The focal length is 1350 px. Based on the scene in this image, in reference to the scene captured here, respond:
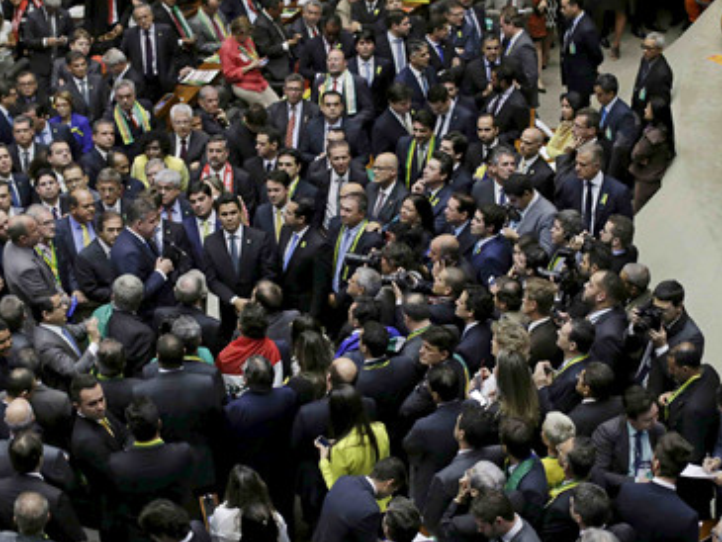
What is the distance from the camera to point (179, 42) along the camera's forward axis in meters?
12.9

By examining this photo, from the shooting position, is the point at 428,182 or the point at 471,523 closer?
the point at 471,523

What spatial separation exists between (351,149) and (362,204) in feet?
5.23

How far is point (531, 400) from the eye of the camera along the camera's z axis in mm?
6673

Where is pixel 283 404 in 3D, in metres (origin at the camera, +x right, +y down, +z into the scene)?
(-0.40, 0.69, 7.00)

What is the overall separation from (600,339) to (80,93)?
5626 millimetres

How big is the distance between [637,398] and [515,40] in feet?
19.8

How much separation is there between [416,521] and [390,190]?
4.11m

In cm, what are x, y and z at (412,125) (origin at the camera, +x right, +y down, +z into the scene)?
(39, -111, 1033)

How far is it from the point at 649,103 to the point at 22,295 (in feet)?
17.4

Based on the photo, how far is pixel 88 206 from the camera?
8924 millimetres

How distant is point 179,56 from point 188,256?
413 centimetres

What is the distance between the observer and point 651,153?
36.4 feet

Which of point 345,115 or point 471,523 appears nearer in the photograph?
point 471,523

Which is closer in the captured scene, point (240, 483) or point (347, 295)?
point (240, 483)

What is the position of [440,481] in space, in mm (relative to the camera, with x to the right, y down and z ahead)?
(370, 985, 6320)

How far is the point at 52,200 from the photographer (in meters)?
9.61

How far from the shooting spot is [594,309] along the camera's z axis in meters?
7.61

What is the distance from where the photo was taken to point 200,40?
13057 millimetres

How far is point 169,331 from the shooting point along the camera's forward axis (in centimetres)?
755

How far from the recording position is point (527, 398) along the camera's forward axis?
6.66 meters

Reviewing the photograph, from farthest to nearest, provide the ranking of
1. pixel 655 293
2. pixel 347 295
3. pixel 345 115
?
pixel 345 115 → pixel 347 295 → pixel 655 293

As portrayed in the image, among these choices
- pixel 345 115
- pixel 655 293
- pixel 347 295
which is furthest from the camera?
pixel 345 115
